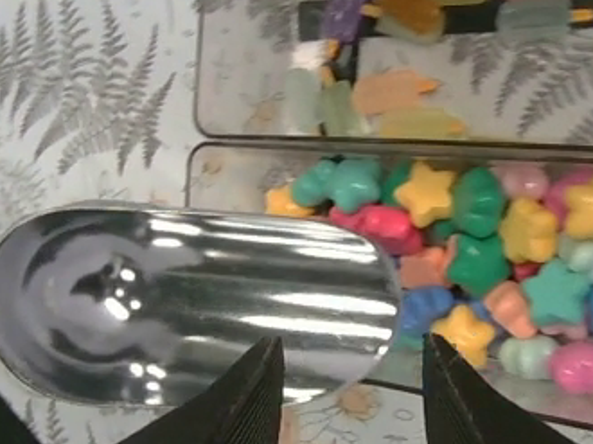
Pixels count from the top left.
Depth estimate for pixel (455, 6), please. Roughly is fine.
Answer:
roughly 11 in
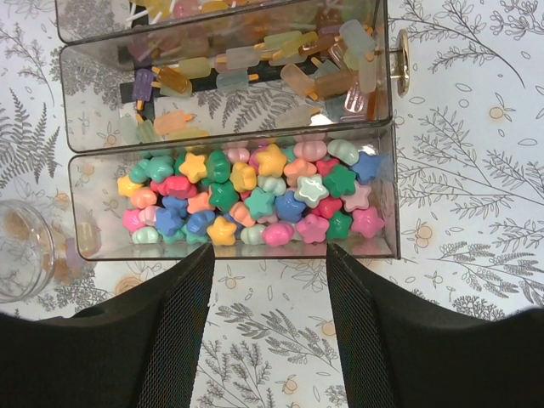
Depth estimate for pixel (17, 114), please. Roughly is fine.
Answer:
roughly 13 in
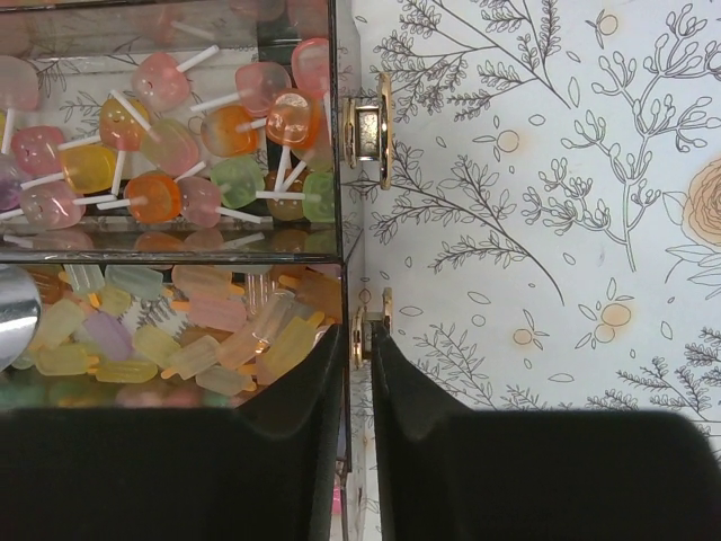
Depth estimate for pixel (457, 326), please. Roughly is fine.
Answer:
roughly 8 in
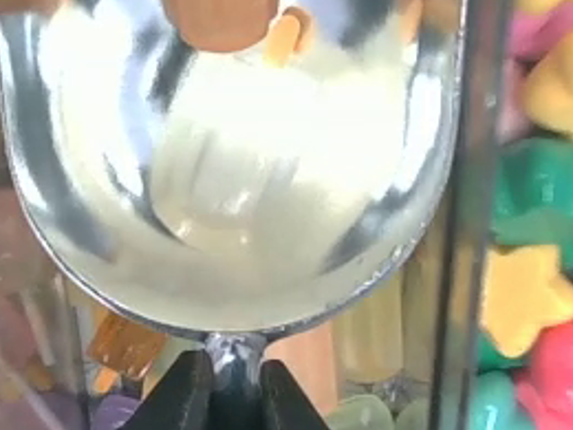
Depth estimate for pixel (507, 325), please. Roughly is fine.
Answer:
roughly 6 in
